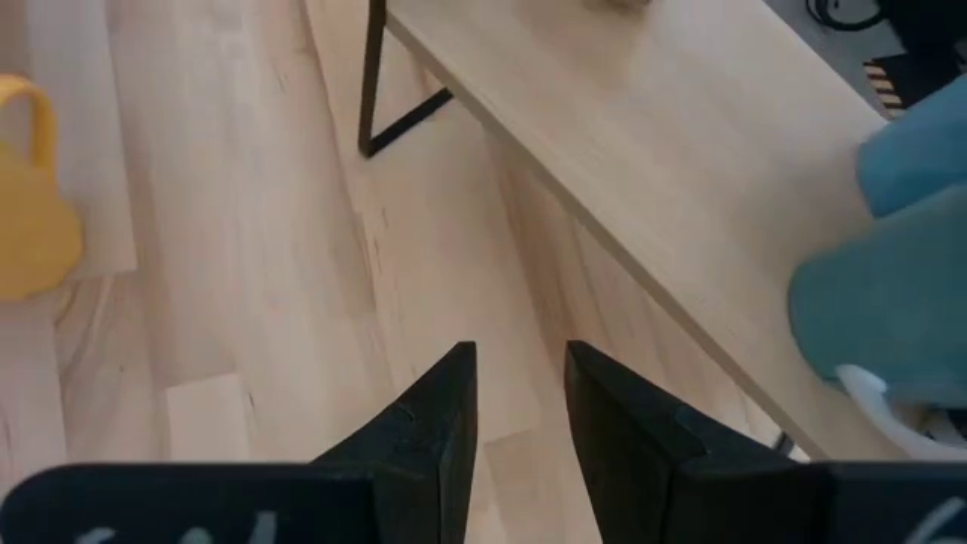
The handle at (865, 386) lies ahead of the gripper tips, along the gripper axis, by 7.9 centimeters.
The left/right displacement of the handle at (865, 386) relative to the tool tip is 15.2 centimeters right.
The vertical component of the handle at (865, 386)'s offset from the gripper axis, in the wrist image, is 6.0 centimeters down.
